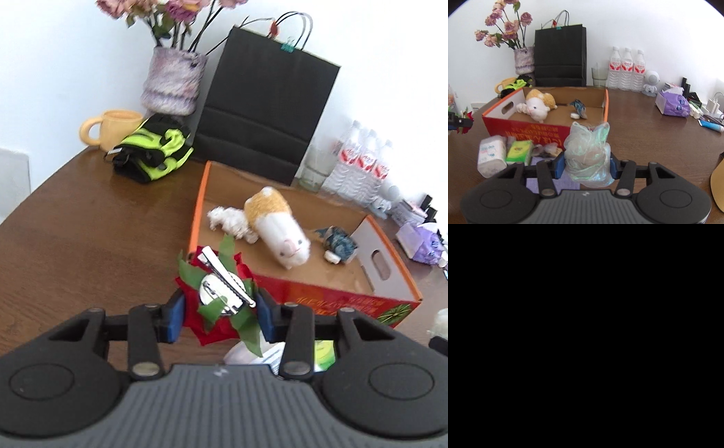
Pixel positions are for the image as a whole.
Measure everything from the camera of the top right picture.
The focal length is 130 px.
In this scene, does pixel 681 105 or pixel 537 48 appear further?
pixel 537 48

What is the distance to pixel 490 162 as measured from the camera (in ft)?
0.61

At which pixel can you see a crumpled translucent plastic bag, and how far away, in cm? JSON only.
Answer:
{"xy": [587, 154], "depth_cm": 11.3}

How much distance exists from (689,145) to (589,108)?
35.4cm

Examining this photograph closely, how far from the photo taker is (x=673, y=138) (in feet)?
1.03

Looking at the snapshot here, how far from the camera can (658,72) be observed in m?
0.58

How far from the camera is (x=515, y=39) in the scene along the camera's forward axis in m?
0.46

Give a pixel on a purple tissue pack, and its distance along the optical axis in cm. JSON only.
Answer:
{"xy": [672, 105], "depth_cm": 39.6}

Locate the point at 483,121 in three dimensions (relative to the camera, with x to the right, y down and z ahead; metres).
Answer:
(-0.396, -0.012, 0.373)

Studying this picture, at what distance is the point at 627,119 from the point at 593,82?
1.029 ft

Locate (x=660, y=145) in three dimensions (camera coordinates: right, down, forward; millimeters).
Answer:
(191, 55, 290)

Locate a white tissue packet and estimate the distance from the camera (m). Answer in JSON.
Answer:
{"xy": [491, 156], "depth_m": 0.192}

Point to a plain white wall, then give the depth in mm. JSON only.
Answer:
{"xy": [637, 26], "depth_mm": 469}

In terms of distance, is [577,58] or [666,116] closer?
[666,116]

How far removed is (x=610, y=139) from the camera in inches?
12.32

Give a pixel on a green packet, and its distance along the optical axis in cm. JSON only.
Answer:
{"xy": [518, 151], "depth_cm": 23.9}

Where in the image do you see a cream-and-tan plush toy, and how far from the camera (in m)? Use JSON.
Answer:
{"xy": [539, 106], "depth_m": 0.341}

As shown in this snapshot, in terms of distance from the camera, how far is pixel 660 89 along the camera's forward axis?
0.63 m

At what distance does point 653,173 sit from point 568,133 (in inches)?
7.37

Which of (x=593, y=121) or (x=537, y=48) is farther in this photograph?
(x=537, y=48)

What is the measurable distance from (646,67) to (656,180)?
26.76 inches

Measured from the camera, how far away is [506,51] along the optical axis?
2.087ft

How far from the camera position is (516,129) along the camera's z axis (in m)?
0.26
